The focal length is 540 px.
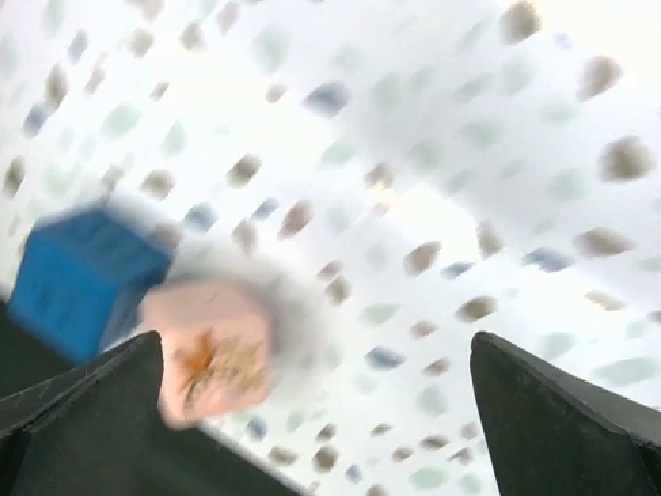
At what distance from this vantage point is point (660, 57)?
0.747 ft

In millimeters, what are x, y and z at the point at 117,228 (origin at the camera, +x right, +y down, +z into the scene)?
(-127, -11, 317)

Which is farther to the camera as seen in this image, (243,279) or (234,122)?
(243,279)

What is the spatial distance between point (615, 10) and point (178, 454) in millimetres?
367

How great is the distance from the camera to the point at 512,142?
0.254 meters

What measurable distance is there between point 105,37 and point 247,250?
141mm

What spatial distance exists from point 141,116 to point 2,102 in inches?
3.99

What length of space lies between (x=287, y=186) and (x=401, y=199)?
62mm

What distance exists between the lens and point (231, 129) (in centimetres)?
29.2

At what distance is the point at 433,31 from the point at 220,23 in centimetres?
10.8

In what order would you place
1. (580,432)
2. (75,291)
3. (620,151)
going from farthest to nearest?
(75,291) → (620,151) → (580,432)

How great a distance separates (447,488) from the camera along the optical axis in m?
0.322

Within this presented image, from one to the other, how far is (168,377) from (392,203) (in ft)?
0.466

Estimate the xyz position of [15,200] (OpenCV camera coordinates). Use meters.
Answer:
(-0.210, -0.032, 0.351)

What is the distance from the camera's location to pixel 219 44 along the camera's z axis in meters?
0.280

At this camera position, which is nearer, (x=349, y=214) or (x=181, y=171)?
(x=349, y=214)

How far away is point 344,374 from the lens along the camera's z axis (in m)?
0.318

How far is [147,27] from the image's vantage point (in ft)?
0.946

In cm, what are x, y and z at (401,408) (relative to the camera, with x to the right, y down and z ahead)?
(4.2, 9.6, 31.4)

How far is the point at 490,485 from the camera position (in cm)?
31.2

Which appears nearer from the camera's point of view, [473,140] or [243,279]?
[473,140]

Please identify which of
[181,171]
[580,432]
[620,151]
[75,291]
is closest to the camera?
[580,432]

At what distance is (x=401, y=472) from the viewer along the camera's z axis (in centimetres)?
32.8
